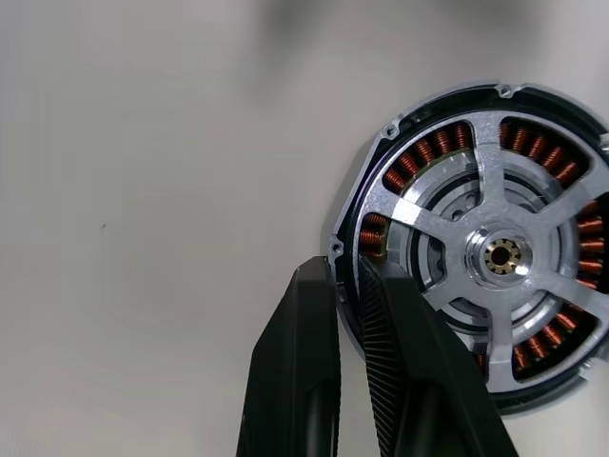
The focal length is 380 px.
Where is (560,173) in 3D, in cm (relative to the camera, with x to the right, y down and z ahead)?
(6.9, -1.5, 10.0)

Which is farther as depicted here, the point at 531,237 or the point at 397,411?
the point at 531,237

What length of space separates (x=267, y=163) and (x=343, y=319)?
54 mm

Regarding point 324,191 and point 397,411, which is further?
point 324,191

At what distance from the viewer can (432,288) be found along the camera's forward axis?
102 millimetres

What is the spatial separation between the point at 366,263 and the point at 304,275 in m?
0.02

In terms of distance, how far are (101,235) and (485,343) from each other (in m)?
0.12

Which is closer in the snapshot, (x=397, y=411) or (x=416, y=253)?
(x=397, y=411)

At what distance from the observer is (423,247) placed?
0.10m

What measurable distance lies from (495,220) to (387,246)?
1.18 inches

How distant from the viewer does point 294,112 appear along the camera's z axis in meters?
0.12

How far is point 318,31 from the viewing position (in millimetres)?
120

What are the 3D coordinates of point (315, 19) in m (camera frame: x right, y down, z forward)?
(0.004, -0.069, 0.120)

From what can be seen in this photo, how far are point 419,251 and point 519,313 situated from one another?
3.3cm

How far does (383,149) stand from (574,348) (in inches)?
2.99

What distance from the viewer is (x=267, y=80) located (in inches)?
4.72

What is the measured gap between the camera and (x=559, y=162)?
10.0 centimetres

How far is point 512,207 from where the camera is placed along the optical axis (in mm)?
101

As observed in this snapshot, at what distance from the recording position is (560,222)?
0.328ft

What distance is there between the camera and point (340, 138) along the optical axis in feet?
0.39

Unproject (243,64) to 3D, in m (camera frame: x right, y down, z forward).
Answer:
(-0.020, -0.054, 0.120)
